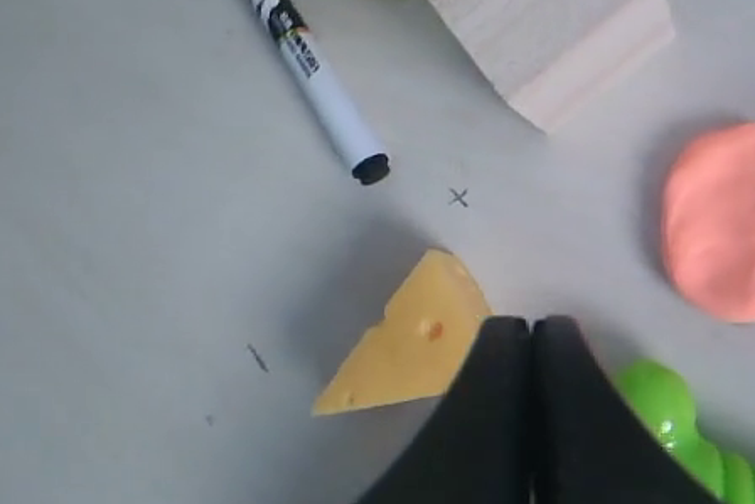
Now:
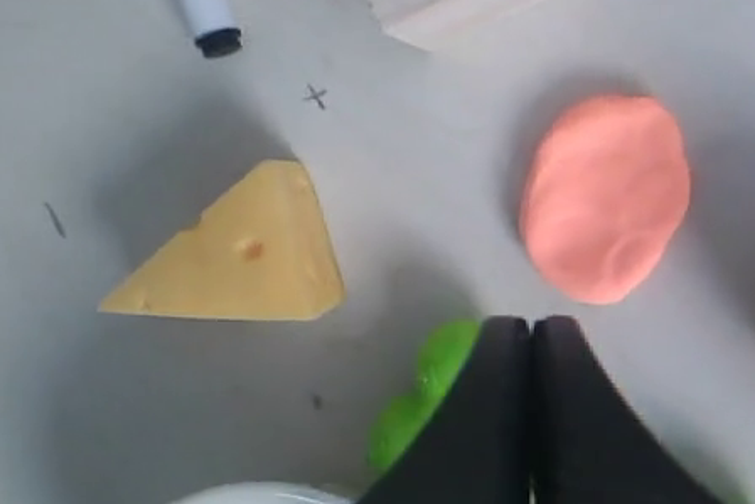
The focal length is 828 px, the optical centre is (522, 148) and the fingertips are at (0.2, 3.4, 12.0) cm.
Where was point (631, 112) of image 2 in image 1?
[739, 138]
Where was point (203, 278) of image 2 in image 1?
[395, 365]
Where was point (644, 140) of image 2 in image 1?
out of view
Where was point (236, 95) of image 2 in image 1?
[393, 212]
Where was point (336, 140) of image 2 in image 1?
[484, 232]
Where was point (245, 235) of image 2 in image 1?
[424, 318]
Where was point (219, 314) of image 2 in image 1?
[414, 394]
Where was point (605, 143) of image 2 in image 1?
[723, 171]
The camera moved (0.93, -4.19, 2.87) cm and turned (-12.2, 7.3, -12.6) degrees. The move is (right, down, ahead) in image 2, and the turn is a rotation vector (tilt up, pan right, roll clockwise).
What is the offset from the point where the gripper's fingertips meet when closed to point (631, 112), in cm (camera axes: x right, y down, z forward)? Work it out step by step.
Same point in image 1: (739, 138)
Lens distortion: small
Without the rotation = (739, 138) rotated by (12.2, -7.3, 12.6) degrees = (649, -1)
Disparity in y = -1 - 112 = -113 px
Pixels from centre = -1 - 148 = -149 px
Depth = (focal length * move down - pixels from centre * move ahead) / disparity = (828 * (-4.19) - (-149) * 2.87) / (-113) = (-3469.32 - (-427.63)) / (-113) = -3041.69 / (-113) = 26.9 cm
Right of the camera = (x - centre x) * depth / focal length = (631 - 522) * 26.9 / 828 = 3.5 cm
Down from the camera = (y - centre y) * depth / focal length = (112 - 148) * 26.9 / 828 = -1.2 cm
Offset = (right, down, depth) - fingertips = (3.5, -1.2, 26.9) - (0.2, 3.4, 12.0) = (3.3, -4.6, 14.9) cm
Between the fingers? no
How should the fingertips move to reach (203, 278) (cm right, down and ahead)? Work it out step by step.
Same point in image 1: (395, 365)
Lens distortion: small
Without the rotation = (395, 365) rotated by (12.2, -7.3, 12.6) degrees = (264, 145)
Disparity in y = 145 - 278 = -133 px
Pixels from centre = 145 - 148 = -3 px
Depth = (focal length * move down - pixels from centre * move ahead) / disparity = (828 * (-4.19) - (-3) * 2.87) / (-133) = (-3469.32 - (-8.61)) / (-133) = -3460.71 / (-133) = 26.0 cm
Right of the camera = (x - centre x) * depth / focal length = (203 - 522) * 26.0 / 828 = -10.0 cm
Down from the camera = (y - centre y) * depth / focal length = (278 - 148) * 26.0 / 828 = 4.1 cm
Offset = (right, down, depth) - fingertips = (-10.0, 4.1, 26.0) - (0.2, 3.4, 12.0) = (-10.2, 0.7, 14.0) cm
Between the fingers? no
